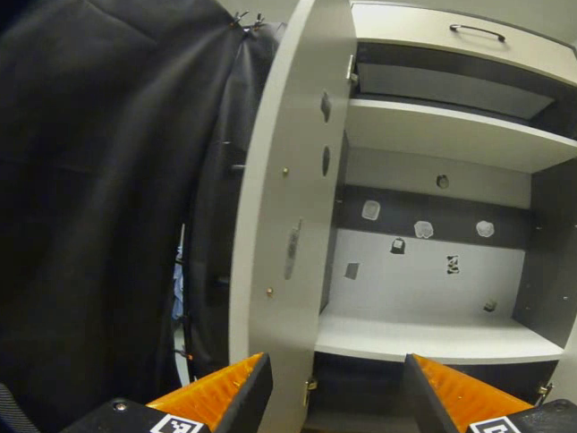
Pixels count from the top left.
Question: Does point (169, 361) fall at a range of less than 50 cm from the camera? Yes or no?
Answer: No.

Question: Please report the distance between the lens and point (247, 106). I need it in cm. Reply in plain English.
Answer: The z-distance from the camera to point (247, 106) is 89.0 cm.

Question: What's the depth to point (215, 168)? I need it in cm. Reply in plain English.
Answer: Point (215, 168) lies at roughly 84.0 cm from the camera.

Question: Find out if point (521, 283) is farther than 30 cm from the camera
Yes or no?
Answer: Yes.

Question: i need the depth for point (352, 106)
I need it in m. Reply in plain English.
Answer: The distance from the camera to point (352, 106) is 0.462 m.

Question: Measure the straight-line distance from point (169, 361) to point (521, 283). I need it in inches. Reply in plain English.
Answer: distance from point (169, 361) to point (521, 283) is roughly 43.0 in

